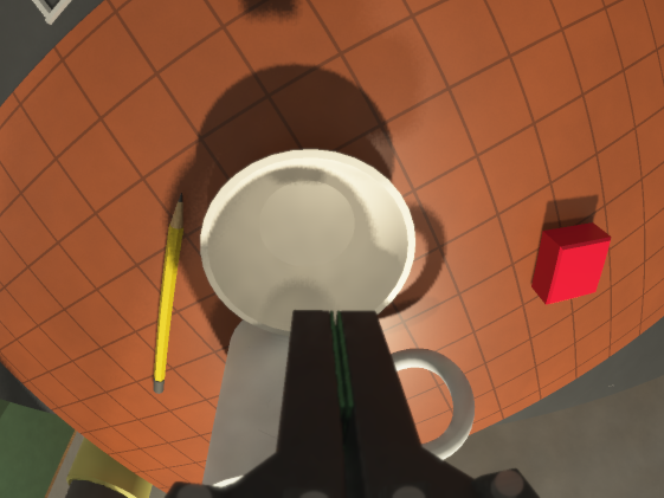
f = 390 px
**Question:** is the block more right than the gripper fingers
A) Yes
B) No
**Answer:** A

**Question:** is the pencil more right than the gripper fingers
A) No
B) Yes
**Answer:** A

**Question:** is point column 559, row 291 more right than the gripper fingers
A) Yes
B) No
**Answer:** A

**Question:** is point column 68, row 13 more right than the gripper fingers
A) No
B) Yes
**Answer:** A

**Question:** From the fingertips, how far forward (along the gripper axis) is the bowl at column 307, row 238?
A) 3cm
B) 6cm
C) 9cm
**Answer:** C

